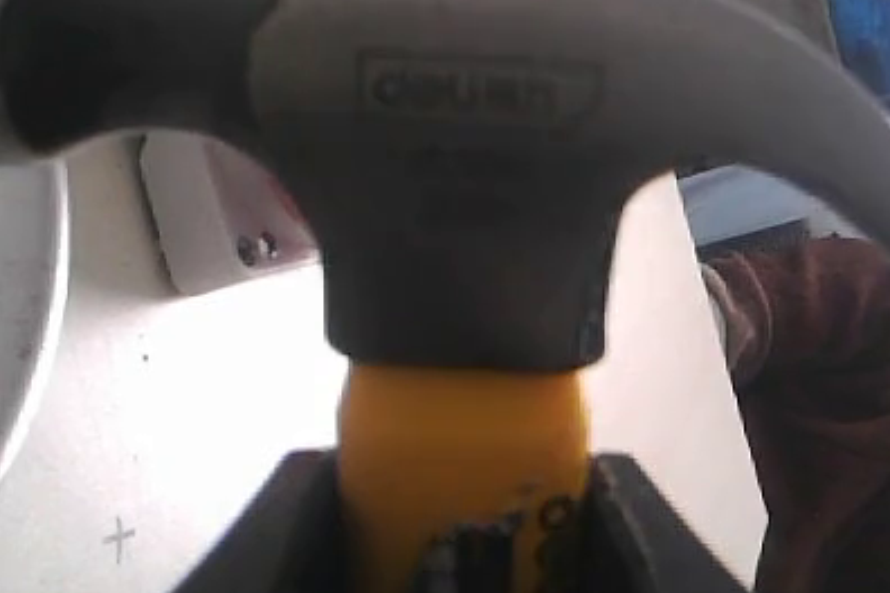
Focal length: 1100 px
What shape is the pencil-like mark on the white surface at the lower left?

It is shaped like a small cross or plus sign.

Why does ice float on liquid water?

Ice is less dense than liquid water.

In the wrist camera's image, what's the vertical gap between the hammer near (439, 129) and the gripper's pointing direction?

5.0 centimeters up

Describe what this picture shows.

A claw hammer with a yellow handle is held between dark gripper jaws above a white tabletop, with part of someone's dark reddish sleeve at the right.

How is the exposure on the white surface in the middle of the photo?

Overexposed and washed out

what sideways move puts the gripper in line with the hammer near (439, 129)?

0.3 centimeters left

